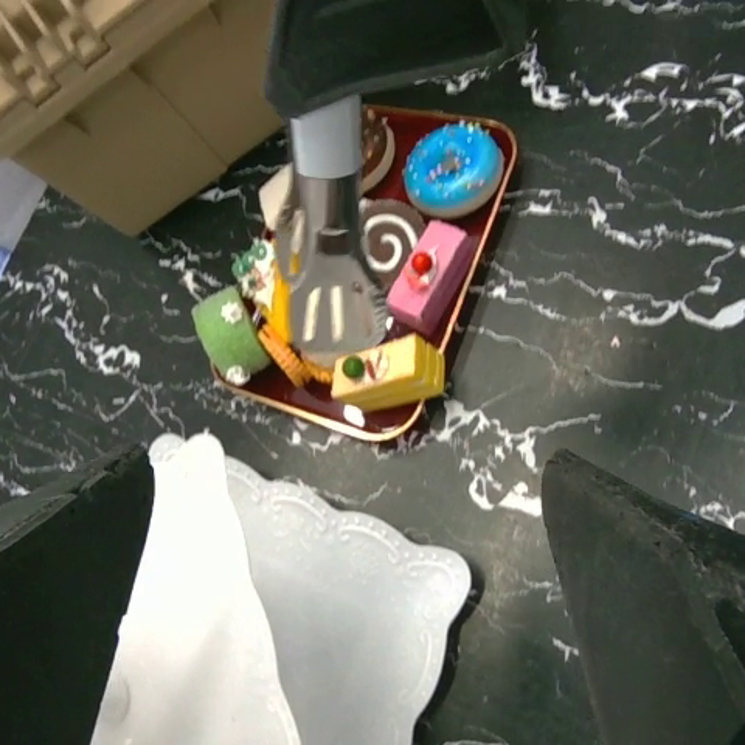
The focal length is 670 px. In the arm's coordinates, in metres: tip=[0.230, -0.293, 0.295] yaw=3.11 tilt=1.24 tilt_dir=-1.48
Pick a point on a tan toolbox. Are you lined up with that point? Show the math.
Tan toolbox: at (95, 89)
Spot straight below the gripper: (503, 560)
Offset right in the image ≈ -0.212 m
Offset up in the image ≈ 0.276 m
Image right, in the arm's axes = (cos(yaw), sin(yaw)) = (cos(3.11), sin(3.11)) = (-1.000, 0.032)
Image up, in the arm's axes = (-sin(yaw), cos(yaw)) = (-0.032, -1.000)
Move = offset right · image right + offset up · image up = -0.212 · (-1.000, 0.032) + 0.276 · (-0.032, -1.000) = (0.203, -0.283) m
New position = tip + move = (0.230, -0.293) + (0.203, -0.283) = (0.433, -0.576) m
Length of the move = √(0.203² + (-0.283)²) = 0.348 m
Lined up (within 0.02 m)? 0.348 ≥ 0.02, so no
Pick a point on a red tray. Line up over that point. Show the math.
Red tray: at (311, 404)
Spot straight below the gripper: (503, 560)
Offset right in the image ≈ -0.123 m
Offset up in the image ≈ 0.107 m
Image right, in the arm's axes = (cos(yaw), sin(yaw)) = (cos(3.11), sin(3.11)) = (-1.000, 0.032)
Image up, in the arm's axes = (-sin(yaw), cos(yaw)) = (-0.032, -1.000)
Move = offset right · image right + offset up · image up = -0.123 · (-1.000, 0.032) + 0.107 · (-0.032, -1.000) = (0.120, -0.111) m
New position = tip + move = (0.230, -0.293) + (0.120, -0.111) = (0.350, -0.404) m
Length of the move = √(0.120² + (-0.111)²) = 0.163 m
Lined up before moving (within 0.02 m)? 0.163 ≥ 0.02, so no
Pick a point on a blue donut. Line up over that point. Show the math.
Blue donut: at (457, 159)
Spot straight below the gripper: (503, 560)
Offset right in the image ≈ -0.008 m
Offset up in the image ≈ 0.263 m
Image right, in the arm's axes = (cos(yaw), sin(yaw)) = (cos(3.11), sin(3.11)) = (-1.000, 0.032)
Image up, in the arm's axes = (-sin(yaw), cos(yaw)) = (-0.032, -1.000)
Move = offset right · image right + offset up · image up = -0.008 · (-1.000, 0.032) + 0.263 · (-0.032, -1.000) = (0.000, -0.263) m
New position = tip + move = (0.230, -0.293) + (0.000, -0.263) = (0.230, -0.556) m
Length of the move = √(0.000² + (-0.263)²) = 0.263 m
Lined up before moving (within 0.02 m)? 0.263 ≥ 0.02, so no
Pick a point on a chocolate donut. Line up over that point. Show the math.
Chocolate donut: at (379, 138)
Spot straight below the gripper: (503, 560)
Offset right in the image ≈ -0.064 m
Offset up in the image ≈ 0.295 m
Image right, in the arm's axes = (cos(yaw), sin(yaw)) = (cos(3.11), sin(3.11)) = (-1.000, 0.032)
Image up, in the arm's axes = (-sin(yaw), cos(yaw)) = (-0.032, -1.000)
Move = offset right · image right + offset up · image up = -0.064 · (-1.000, 0.032) + 0.295 · (-0.032, -1.000) = (0.055, -0.297) m
New position = tip + move = (0.230, -0.293) + (0.055, -0.297) = (0.285, -0.590) m
Length of the move = √(0.055² + (-0.297)²) = 0.302 m
Lined up before moving (within 0.02 m)? 0.302 ≥ 0.02, so no
